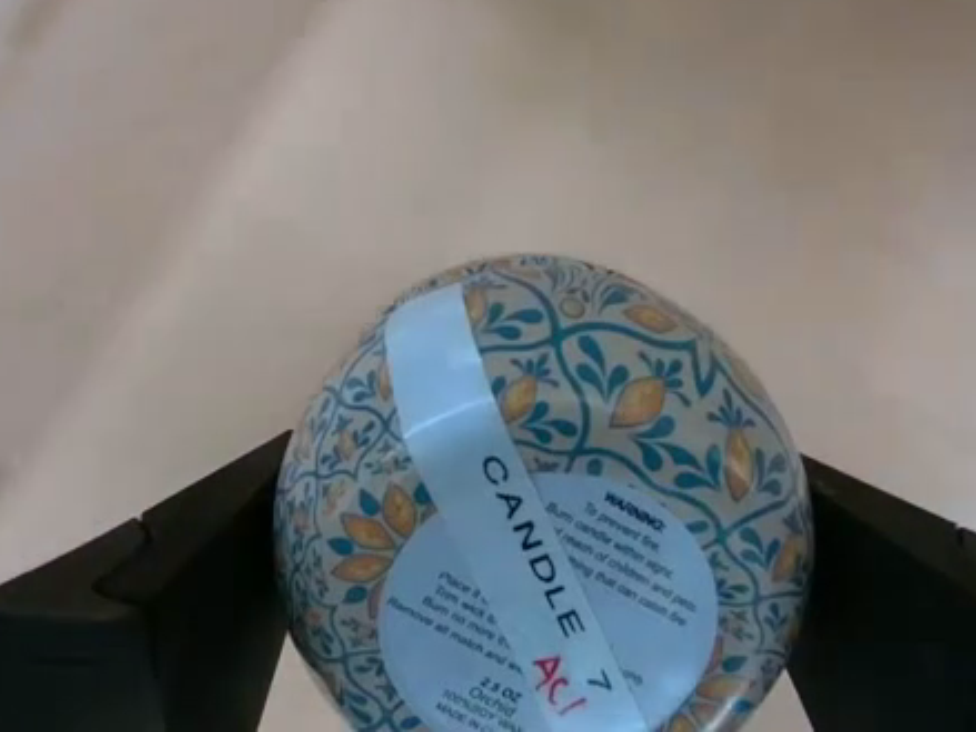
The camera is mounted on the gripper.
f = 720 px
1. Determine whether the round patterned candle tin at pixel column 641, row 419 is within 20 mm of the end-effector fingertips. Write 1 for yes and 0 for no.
0
